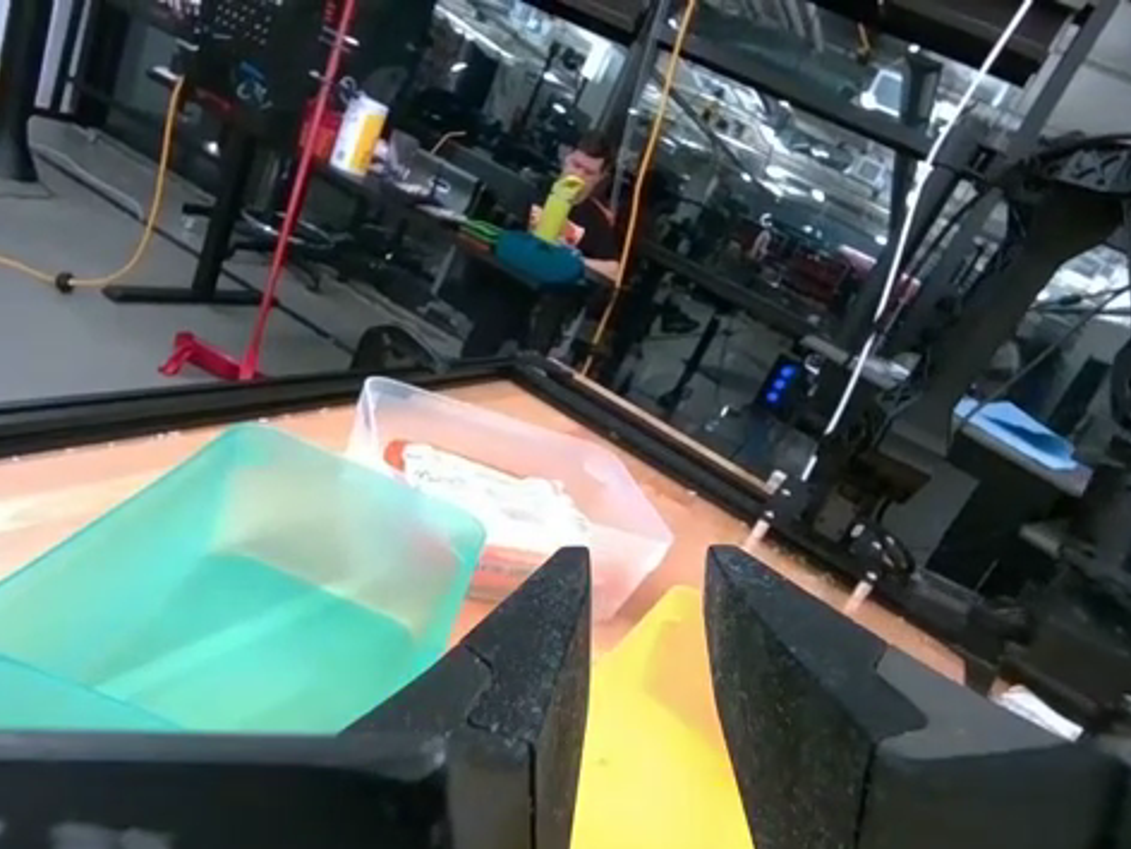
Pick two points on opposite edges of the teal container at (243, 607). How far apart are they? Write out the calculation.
Actual size ≈ 17.7 cm
Edges: (14, 575), (467, 582)
Size in the image = sqrt((467 - 14)^2 + (582 - 575)^2) = 453 px
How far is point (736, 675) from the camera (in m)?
0.088
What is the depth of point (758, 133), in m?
3.343
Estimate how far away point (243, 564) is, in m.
0.376
